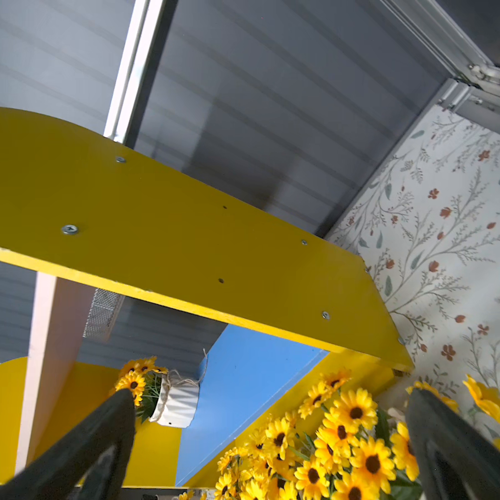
In the wrist camera image, what side-to-side and up-down translation aligns the tool tip with the sunflower @ <373, 466> in cm?
8.0 centimetres to the right and 17.2 centimetres down
Compute the depth of the blue board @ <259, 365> in camera coordinates. (Unit: cm)
roughly 42.5 centimetres
Along the tool's pointing axis, how far past the tip is the sunflower @ <373, 466> in cm?
roughly 7.2 centimetres
From the jaws, how far left or right is the blue board in cm?
2.8 centimetres to the left
